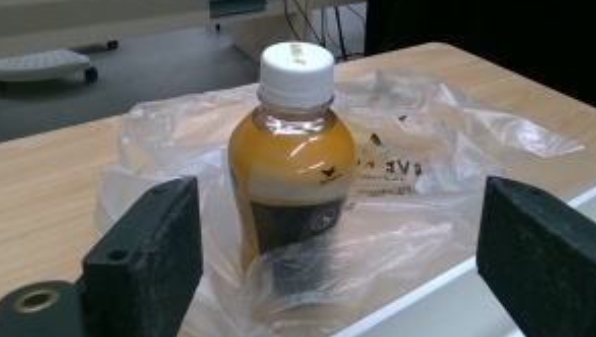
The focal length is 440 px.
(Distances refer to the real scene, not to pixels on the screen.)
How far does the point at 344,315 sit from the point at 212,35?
225.8 centimetres

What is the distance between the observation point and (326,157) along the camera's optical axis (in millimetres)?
183

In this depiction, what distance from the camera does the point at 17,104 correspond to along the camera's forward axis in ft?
5.29

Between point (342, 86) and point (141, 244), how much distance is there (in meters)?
0.30

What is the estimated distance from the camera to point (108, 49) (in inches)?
80.63

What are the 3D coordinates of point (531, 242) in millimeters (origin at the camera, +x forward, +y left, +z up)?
(83, -44, -14)

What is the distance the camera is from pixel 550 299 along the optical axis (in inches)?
3.09

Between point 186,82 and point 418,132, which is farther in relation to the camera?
point 186,82

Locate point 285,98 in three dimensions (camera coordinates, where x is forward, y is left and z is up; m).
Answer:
(0.174, 0.005, 0.027)

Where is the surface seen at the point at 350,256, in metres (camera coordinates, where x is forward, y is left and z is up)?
(0.192, -0.023, -0.039)

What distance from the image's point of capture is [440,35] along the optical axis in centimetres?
162.2

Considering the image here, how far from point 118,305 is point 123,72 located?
6.516ft

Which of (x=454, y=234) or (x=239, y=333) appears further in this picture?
(x=454, y=234)

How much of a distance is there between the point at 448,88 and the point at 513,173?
83mm

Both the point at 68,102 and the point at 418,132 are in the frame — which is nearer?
the point at 418,132

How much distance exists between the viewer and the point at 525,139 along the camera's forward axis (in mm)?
323

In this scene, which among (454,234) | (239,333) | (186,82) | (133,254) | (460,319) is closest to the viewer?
(133,254)

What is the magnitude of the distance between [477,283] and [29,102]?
1.81m

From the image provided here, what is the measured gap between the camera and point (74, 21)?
49.28 inches

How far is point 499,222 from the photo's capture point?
9.4cm

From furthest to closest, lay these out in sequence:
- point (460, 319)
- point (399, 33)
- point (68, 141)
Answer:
1. point (399, 33)
2. point (68, 141)
3. point (460, 319)

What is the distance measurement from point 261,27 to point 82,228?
1.70m

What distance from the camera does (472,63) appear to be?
622 millimetres
